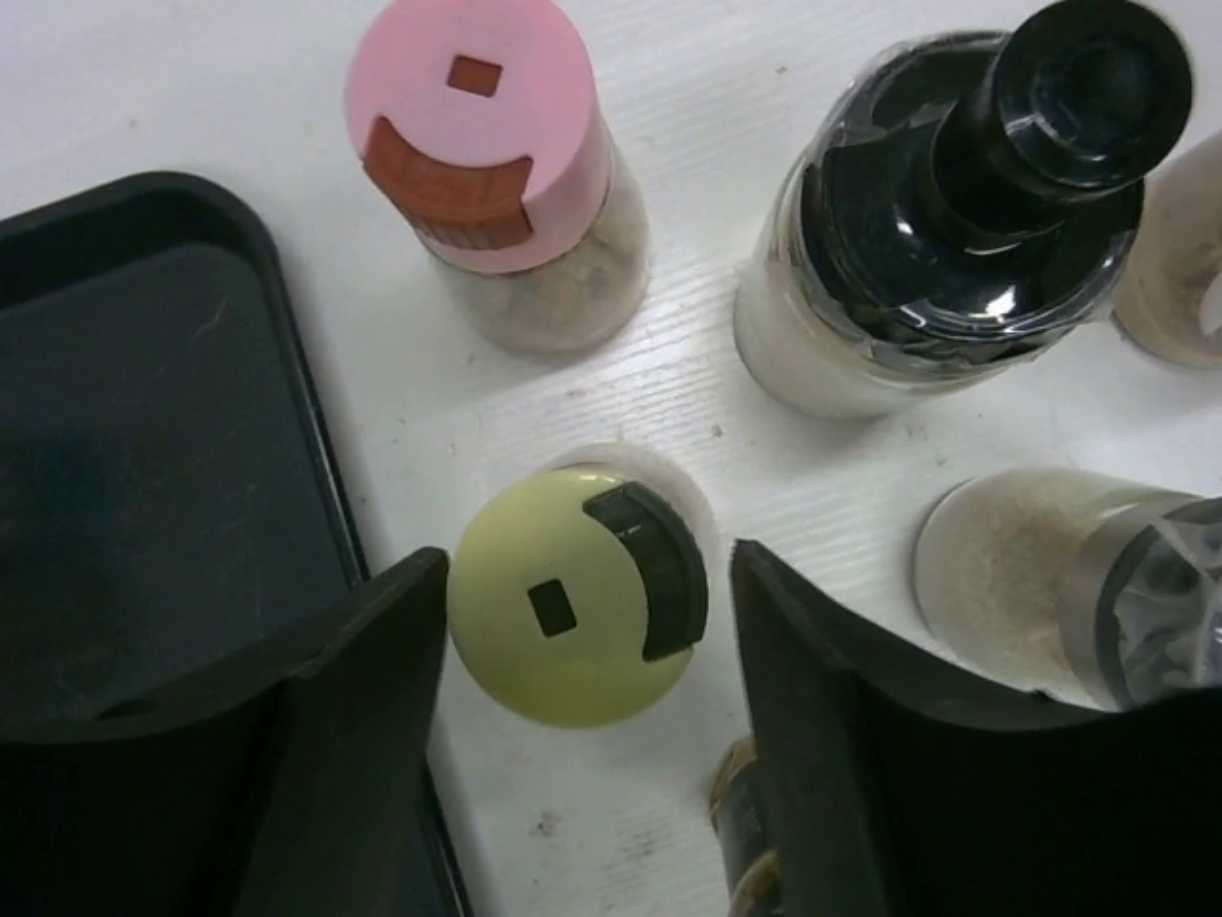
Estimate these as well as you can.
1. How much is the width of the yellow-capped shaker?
46 mm
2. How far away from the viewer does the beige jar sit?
178 mm
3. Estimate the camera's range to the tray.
248 mm
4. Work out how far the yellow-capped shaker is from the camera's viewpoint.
132 mm
